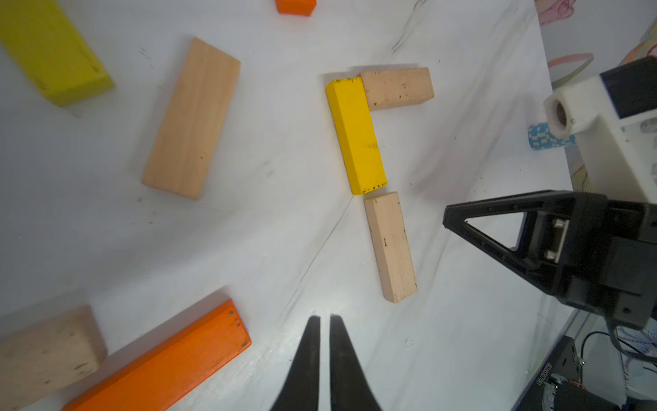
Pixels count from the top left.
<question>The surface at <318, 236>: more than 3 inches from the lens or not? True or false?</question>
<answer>true</answer>
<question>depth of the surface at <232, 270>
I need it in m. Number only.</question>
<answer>0.156</answer>
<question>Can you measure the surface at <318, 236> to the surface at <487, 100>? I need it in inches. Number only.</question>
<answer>11.6</answer>
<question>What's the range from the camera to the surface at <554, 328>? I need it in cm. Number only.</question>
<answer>36.7</answer>
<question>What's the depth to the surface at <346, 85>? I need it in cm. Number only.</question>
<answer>18.7</answer>
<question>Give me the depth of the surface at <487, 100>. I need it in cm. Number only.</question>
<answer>30.8</answer>
